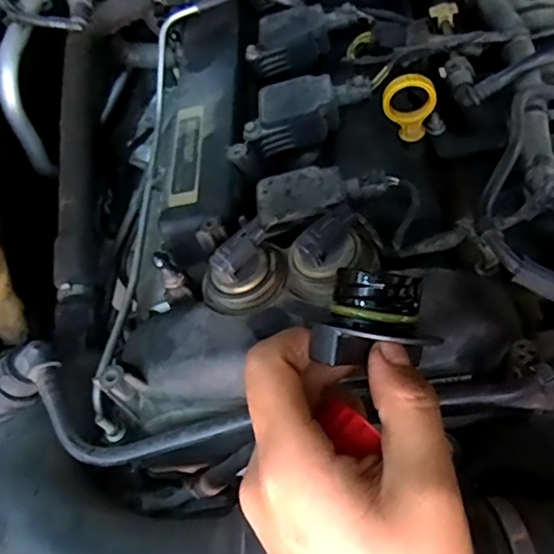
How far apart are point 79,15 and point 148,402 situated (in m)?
0.333

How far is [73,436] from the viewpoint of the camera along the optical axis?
0.977ft

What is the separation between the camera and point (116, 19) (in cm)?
53.9

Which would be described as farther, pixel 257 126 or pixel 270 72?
pixel 270 72

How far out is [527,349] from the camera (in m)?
0.277

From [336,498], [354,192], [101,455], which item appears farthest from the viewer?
[354,192]

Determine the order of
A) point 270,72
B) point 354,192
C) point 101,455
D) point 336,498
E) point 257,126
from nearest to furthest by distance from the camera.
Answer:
point 336,498 → point 101,455 → point 354,192 → point 257,126 → point 270,72

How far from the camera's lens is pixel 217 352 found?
0.299 metres

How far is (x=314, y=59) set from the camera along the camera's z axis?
472 millimetres

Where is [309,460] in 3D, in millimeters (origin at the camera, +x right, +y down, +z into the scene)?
(10, 59, 181)

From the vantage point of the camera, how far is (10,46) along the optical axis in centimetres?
47.2

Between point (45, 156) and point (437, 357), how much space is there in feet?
1.392

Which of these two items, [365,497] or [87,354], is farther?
[87,354]

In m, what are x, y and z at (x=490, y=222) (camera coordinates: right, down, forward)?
(0.115, -0.029, 0.304)

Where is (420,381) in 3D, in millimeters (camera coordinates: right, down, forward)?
(51, 37, 201)

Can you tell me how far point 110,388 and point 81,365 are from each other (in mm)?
127

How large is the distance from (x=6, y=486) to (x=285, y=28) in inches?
15.28

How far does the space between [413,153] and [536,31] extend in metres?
0.173

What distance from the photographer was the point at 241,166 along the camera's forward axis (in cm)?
38.4

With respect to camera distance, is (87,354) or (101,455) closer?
(101,455)

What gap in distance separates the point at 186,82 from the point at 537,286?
304 mm

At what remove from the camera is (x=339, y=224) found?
294mm

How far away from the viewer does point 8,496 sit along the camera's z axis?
0.961 feet
